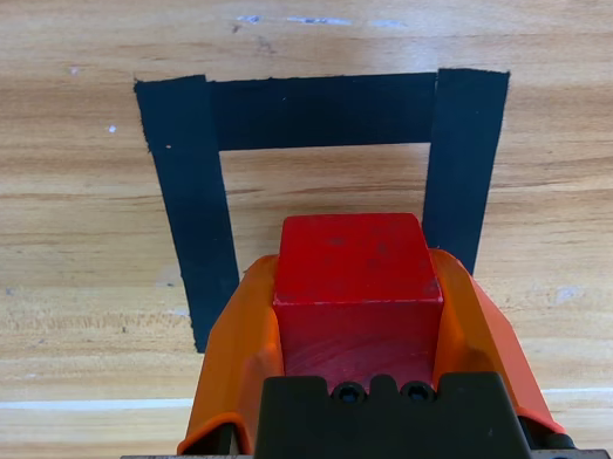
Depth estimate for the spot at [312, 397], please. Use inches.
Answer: That's 2.8 in.
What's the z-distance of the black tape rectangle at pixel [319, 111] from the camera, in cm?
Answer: Depth: 13.1 cm.
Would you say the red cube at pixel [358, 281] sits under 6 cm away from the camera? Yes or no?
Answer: No.
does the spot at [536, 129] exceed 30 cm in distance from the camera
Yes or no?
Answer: No.
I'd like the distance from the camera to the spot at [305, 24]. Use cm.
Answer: 12.0 cm, roughly.
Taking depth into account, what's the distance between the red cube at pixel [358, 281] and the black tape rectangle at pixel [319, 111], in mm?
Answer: Estimated: 50 mm.
